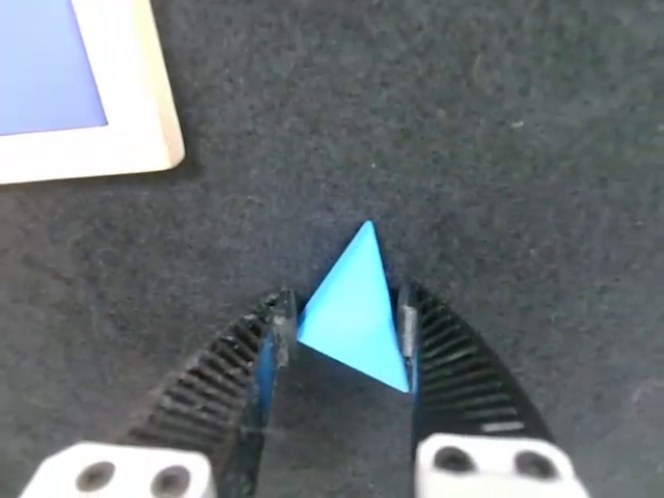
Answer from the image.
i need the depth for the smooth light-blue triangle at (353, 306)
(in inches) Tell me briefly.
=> Estimated at 4.6 inches.
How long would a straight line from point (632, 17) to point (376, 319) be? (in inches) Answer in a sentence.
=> The distance is about 3.2 inches.
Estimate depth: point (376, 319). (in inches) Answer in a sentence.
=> It's 4.6 inches away.
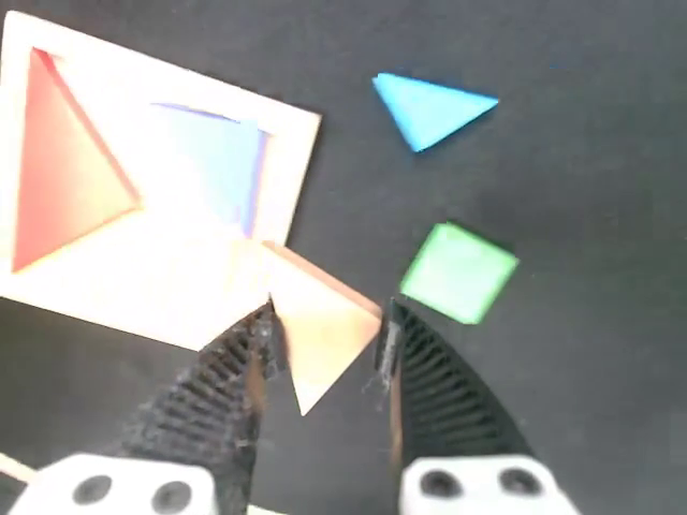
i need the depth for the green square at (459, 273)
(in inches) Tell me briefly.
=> Estimated at 8.3 inches.
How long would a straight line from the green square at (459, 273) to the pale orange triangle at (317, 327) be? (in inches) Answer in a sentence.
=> The distance is about 4.1 inches.
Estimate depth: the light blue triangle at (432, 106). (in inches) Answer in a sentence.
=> It's 7.5 inches away.
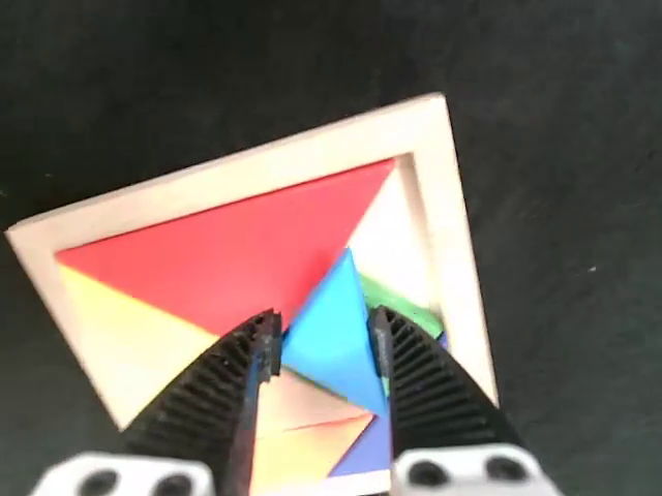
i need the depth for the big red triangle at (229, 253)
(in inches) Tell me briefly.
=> Estimated at 5.1 inches.
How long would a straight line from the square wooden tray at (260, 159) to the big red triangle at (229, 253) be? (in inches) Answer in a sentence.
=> The distance is about 1.1 inches.
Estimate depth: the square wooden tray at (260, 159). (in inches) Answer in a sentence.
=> It's 4.7 inches away.
